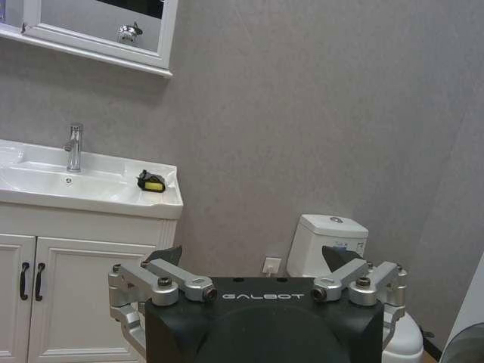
Report the point-to-point distance between the black towel and the white washbasin.
A. 0.132 meters B. 0.284 meters
Answer: B
Tell which is farther away: the black towel or the white washbasin.
A. the white washbasin B. the black towel
Answer: B
Measure longest side of the black towel.
A. 0.116 meters B. 0.238 meters
Answer: A
Looking at the black towel, how wide is it?
A. 0.046 meters B. 0.073 meters
Answer: B
